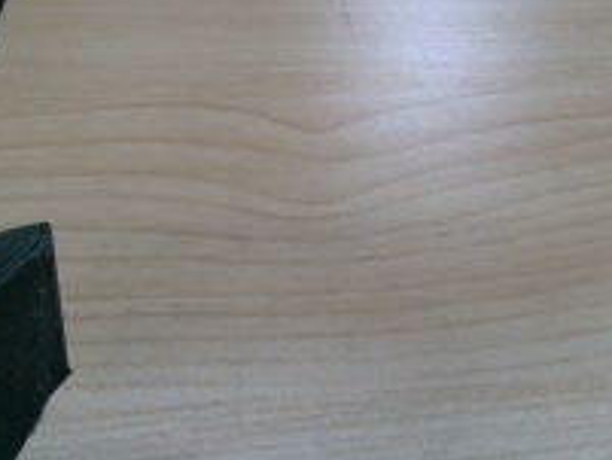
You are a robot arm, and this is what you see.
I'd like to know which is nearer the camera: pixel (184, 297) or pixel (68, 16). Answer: Pixel (184, 297).
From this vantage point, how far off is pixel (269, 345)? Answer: Roughly 6 in.
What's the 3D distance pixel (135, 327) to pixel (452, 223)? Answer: Roughly 3 in.
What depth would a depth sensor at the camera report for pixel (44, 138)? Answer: Roughly 7 in.
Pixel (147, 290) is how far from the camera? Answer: Roughly 6 in.
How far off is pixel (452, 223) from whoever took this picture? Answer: Roughly 7 in.
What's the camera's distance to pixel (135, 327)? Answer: Roughly 6 in.
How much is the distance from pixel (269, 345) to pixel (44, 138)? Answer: Roughly 4 in.
